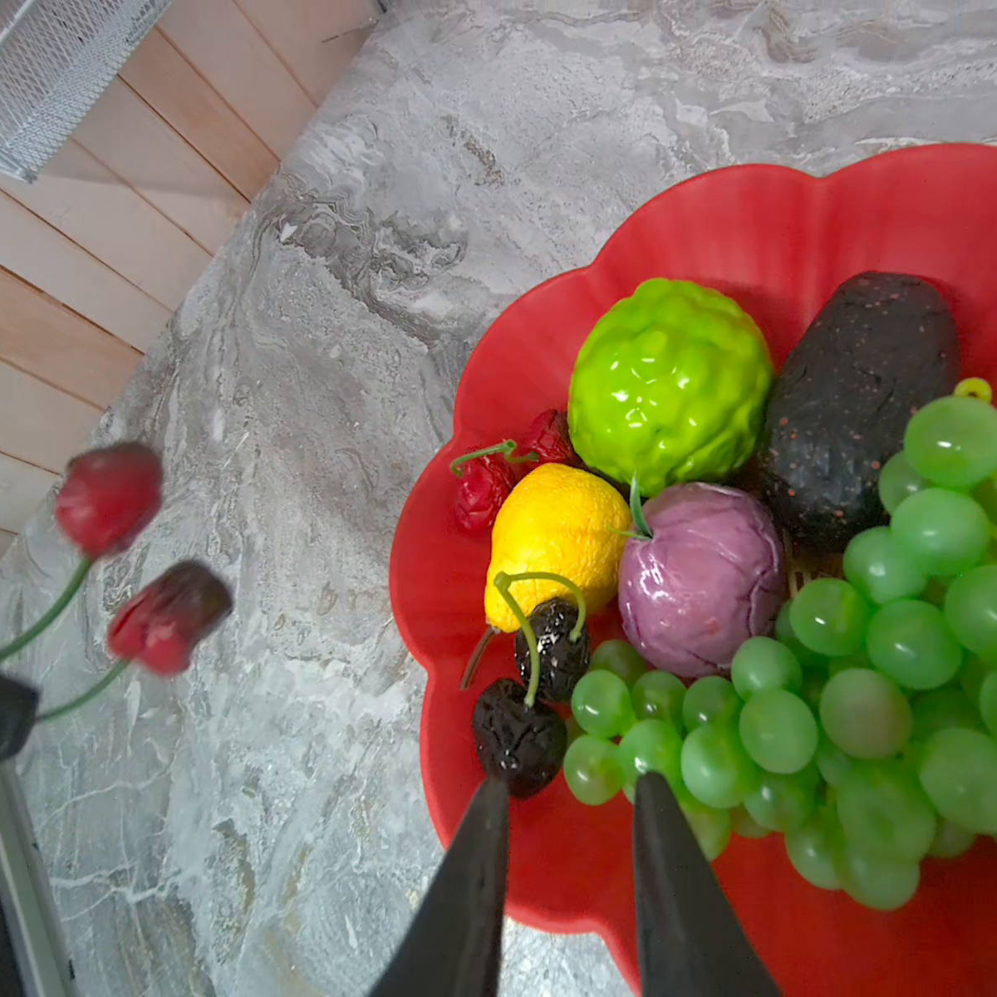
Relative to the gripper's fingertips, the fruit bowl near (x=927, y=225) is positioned 0.12 meters to the right, 0.08 meters up and 0.14 meters forward.
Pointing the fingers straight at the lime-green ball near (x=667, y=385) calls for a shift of 0.03 meters to the right and 0.04 meters up.
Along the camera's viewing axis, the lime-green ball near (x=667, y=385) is 0.17 meters out.
